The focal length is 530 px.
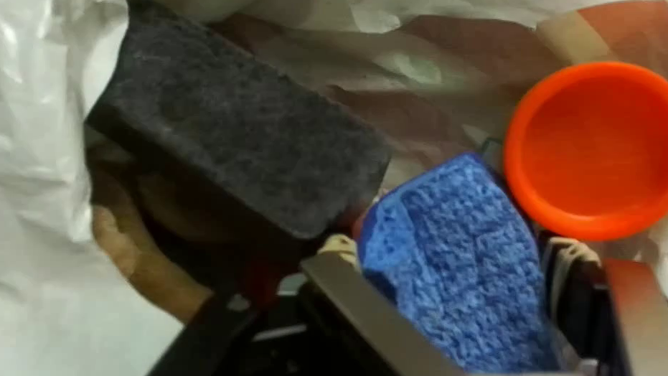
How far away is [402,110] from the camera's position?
0.708 ft

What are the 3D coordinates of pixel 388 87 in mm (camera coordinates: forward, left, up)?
(215, -22, 41)

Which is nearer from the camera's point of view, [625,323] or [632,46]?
[625,323]

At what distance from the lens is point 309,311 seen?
0.11 m

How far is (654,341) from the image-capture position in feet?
0.29

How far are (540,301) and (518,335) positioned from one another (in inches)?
0.44

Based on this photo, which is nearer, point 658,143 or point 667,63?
point 658,143

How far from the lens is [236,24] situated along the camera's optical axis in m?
0.22

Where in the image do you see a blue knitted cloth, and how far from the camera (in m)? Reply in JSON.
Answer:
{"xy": [464, 253], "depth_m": 0.147}

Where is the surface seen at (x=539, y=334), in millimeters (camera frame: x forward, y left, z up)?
(142, -56, -40)

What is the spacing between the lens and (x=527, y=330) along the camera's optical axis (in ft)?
0.47

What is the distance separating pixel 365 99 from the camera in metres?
0.22

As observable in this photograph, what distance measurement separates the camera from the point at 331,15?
204 millimetres

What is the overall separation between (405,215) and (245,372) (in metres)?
0.07

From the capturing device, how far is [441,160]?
0.703ft

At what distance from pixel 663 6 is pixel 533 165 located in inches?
3.16

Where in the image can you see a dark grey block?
(235, 125)

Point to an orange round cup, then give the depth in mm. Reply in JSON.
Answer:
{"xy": [603, 148], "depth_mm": 150}

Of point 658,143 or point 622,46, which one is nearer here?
point 658,143

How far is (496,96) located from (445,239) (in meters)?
0.08
